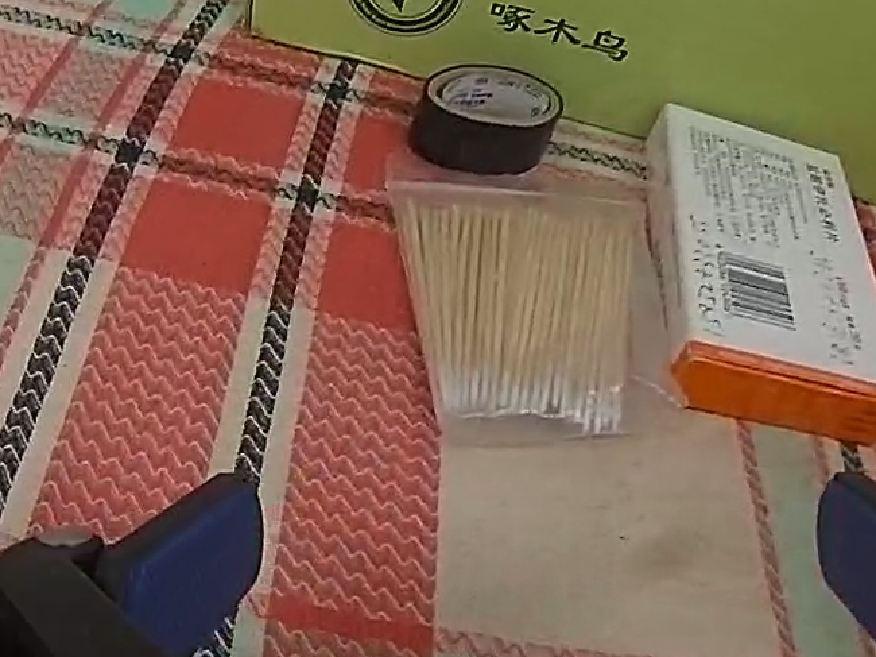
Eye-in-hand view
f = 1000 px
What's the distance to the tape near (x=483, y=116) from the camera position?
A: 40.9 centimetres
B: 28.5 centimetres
B
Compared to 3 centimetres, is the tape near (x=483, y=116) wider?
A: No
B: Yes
B
